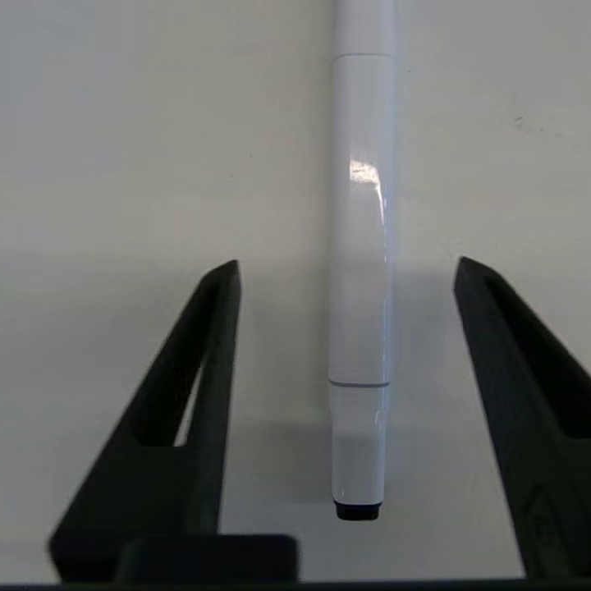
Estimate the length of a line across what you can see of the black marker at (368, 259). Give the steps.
Physical span ≈ 1.7 cm
Edges: (331, 259), (394, 260)
Apparent span = sqrt((394 - 331)^2 + (260 - 259)^2) = 63 px
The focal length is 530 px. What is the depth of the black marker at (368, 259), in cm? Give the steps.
Depth = focal length * physical span / apparent span = 530 * 1.7 / 63 = 14.3 cm
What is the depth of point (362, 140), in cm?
14.0
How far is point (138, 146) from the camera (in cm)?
14.9
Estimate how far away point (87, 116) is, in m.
0.149
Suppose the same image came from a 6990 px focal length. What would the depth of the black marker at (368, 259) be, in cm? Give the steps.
Depth = focal length * physical span / apparent span = 6990 * 1.7 / 63 = 188.6 cm
